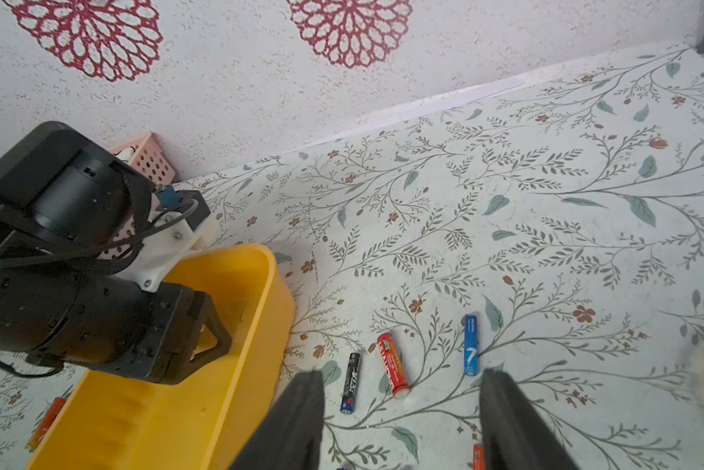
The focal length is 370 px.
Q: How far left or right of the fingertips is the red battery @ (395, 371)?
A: Should be 0.2 in left.
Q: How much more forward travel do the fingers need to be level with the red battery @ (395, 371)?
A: About 5.4 in.
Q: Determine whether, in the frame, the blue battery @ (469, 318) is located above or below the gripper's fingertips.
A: In the frame, the blue battery @ (469, 318) is above the gripper's fingertips.
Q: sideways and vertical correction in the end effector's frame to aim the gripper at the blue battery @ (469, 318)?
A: Shift 2.2 in right and 5.6 in down.
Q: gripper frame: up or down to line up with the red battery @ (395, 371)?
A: You'd move down.
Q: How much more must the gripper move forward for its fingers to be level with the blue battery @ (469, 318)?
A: Approximately 6.5 in.
